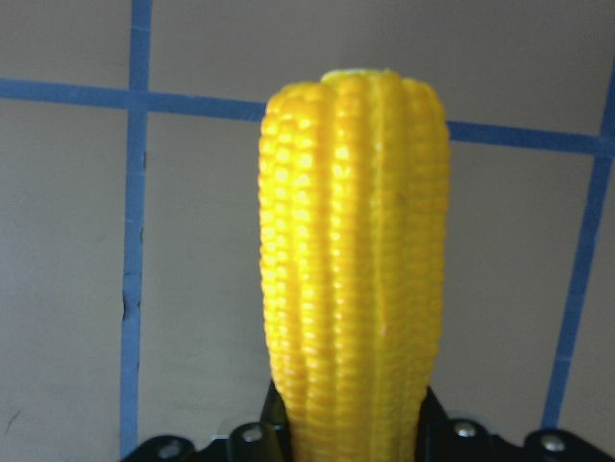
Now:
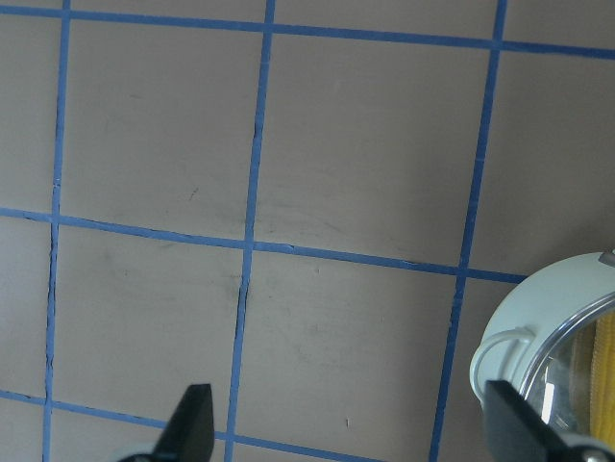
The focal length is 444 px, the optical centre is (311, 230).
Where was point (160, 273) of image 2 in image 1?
out of view
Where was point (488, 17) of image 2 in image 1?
[593, 91]
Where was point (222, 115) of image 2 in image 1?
[54, 277]
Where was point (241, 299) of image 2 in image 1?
out of view
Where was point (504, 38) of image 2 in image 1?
out of view
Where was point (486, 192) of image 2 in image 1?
[573, 416]
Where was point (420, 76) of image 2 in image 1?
[455, 205]
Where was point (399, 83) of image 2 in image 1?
hidden
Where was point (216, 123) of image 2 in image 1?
[43, 292]
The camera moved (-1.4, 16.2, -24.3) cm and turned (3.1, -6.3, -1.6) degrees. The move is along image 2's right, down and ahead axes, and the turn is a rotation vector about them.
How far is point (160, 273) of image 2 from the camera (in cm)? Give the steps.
Match in image 1: out of view, so can't triangulate
Estimated depth ≈ 52.5 cm
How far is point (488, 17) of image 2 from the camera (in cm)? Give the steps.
Match in image 1: (593, 91)
Lens distortion: small
With the camera's turn undone = (593, 91) rotated by (-3.1, 6.3, 1.6) degrees = (666, 116)
Disparity in x = 666 − 488 = 178 px
Pixels from centre = 666 − 311 = 355 px
Depth = (focal length × move right − pixels from centre × move ahead) ÷ disparity = (444 × (-1.4) − 355 × (-24.3)) ÷ 178 = (-621.6 − (-8626.5)) ÷ 178 = 8004.9 ÷ 178 = 45.0 cm
